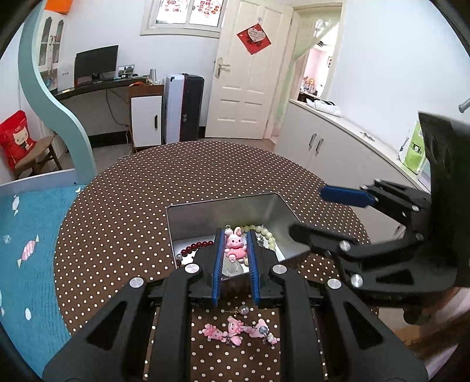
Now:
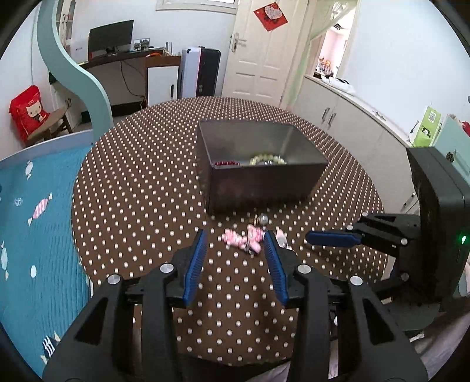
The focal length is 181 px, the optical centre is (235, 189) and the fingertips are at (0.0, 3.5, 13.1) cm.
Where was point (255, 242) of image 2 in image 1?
[236, 335]
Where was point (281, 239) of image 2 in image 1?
[263, 328]
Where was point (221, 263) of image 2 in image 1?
[203, 355]
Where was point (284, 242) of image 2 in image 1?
[265, 331]
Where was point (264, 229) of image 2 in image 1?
[246, 318]
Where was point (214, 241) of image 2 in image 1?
[196, 334]
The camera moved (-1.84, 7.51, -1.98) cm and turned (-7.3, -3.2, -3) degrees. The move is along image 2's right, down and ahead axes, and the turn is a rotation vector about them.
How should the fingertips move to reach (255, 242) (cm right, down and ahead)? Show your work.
In image 1: (236, 335)
Lens distortion: too large to triangulate
Estimated depth: about 17.1 cm
Right of the camera: about 2.0 cm
Down from the camera: about 5.2 cm
From the fingertips = (right, down, depth) - fingertips = (2.0, 5.2, 17.1) - (0.0, 3.5, 13.1) = (2.0, 1.7, 4.0) cm
Is that point where the fingertips would close? no
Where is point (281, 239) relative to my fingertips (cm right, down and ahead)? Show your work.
In image 1: (263, 328)
Lens distortion: too large to triangulate
Estimated depth: about 18.0 cm
Right of the camera: about 4.8 cm
Down from the camera: about 5.3 cm
From the fingertips = (right, down, depth) - fingertips = (4.8, 5.3, 18.0) - (0.0, 3.5, 13.1) = (4.8, 1.8, 4.9) cm
Is that point where the fingertips would close? no
